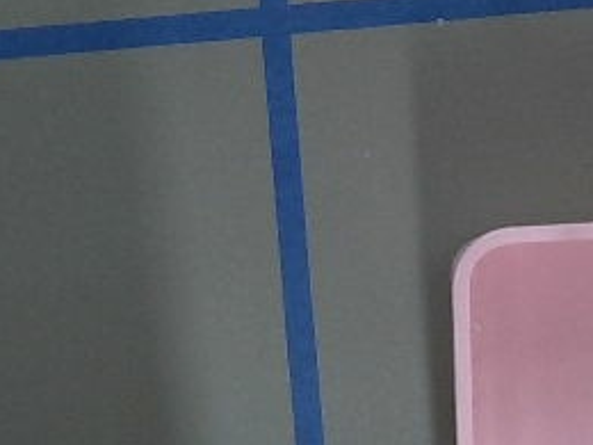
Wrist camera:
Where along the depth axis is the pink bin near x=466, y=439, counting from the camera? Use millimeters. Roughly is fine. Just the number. 266
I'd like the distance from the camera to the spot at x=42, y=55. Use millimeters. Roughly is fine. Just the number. 367
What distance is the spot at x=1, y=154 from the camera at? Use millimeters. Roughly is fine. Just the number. 370
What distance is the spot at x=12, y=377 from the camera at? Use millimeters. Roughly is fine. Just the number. 374
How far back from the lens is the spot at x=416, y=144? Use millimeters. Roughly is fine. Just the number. 363
